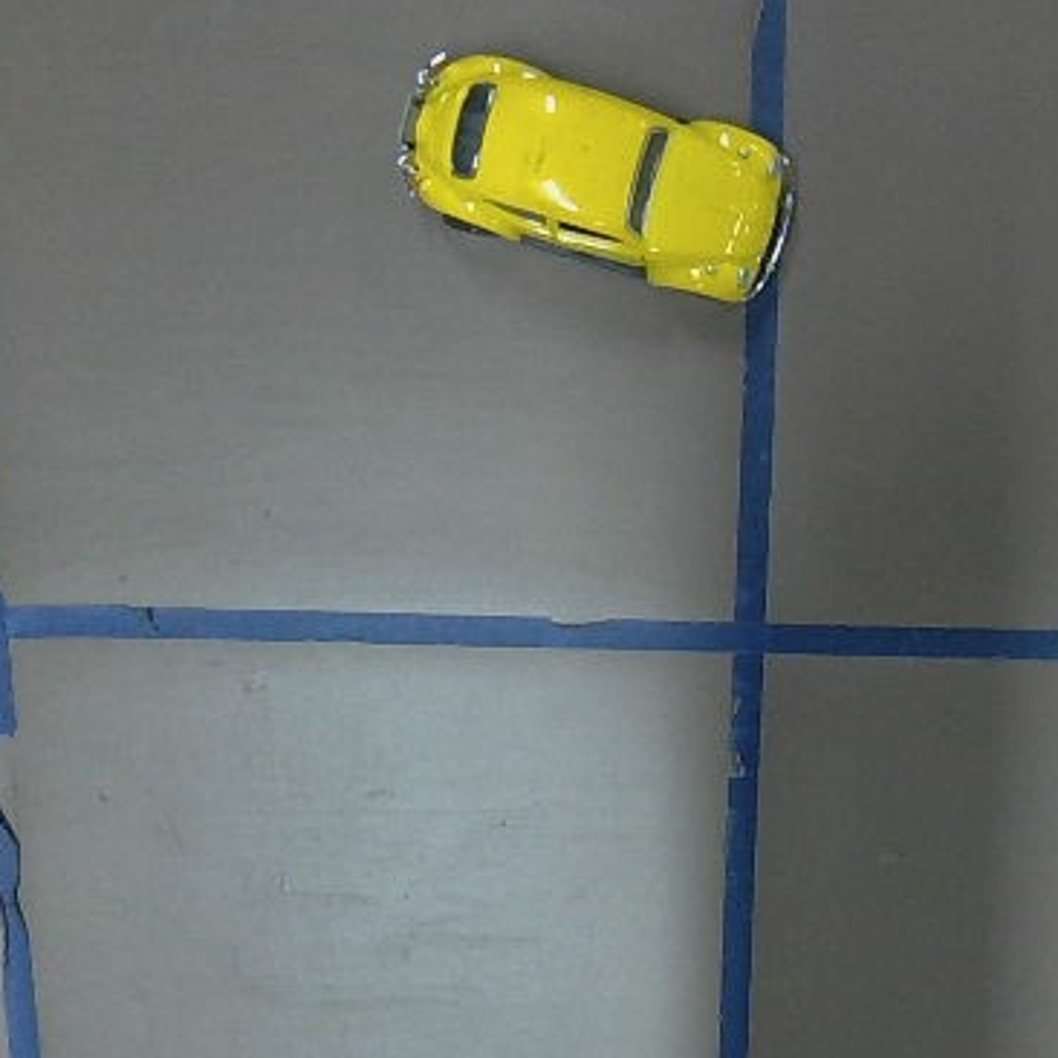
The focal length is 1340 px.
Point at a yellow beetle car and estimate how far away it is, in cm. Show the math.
Pixel: (518, 154)
Edges: (406, 121), (787, 229)
Span in the image = √((787 − 406)² + (229 − 121)²) = 396 px
Physical span ≈ 11.5 cm
Distance = focal length × physical span ÷ span in the image = 1340 × 11.5 ÷ 396 = 38.9 cm
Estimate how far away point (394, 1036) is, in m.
0.46
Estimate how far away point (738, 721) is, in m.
0.44
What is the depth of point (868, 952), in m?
0.46
